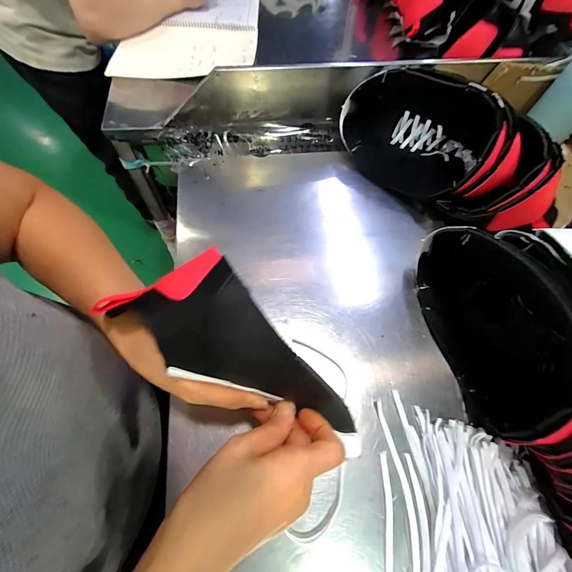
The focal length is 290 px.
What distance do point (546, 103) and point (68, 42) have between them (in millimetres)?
1137

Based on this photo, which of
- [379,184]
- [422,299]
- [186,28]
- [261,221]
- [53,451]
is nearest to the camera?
[53,451]

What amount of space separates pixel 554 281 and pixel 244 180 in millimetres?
413

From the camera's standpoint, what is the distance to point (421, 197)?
17.56 inches

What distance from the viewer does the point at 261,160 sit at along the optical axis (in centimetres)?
49.5

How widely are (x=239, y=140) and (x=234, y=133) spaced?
0.015 meters

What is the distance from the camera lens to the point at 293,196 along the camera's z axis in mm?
457

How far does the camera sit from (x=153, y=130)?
49.8cm

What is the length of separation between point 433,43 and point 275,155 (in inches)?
21.44

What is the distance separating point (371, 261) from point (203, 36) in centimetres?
64.5

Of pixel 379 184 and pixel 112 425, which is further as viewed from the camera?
pixel 379 184

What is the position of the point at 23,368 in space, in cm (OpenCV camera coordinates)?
(-15.0, 4.7, 16.4)

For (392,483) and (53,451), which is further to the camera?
(392,483)

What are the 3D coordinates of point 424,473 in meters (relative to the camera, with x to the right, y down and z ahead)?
(0.142, 0.192, 0.293)

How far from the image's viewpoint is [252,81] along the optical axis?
434mm

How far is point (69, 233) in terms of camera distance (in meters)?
0.280

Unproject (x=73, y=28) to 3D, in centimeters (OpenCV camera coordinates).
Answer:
(-56.8, -69.1, 77.0)

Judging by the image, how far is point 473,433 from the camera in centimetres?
30.2

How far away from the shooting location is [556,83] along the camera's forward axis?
502mm

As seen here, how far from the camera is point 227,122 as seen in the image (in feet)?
1.650

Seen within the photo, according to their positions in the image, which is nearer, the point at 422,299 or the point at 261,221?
the point at 422,299

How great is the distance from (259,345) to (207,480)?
0.086 m

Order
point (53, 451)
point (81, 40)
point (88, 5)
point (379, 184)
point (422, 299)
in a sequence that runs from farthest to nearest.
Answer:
point (81, 40) > point (88, 5) > point (379, 184) > point (422, 299) > point (53, 451)
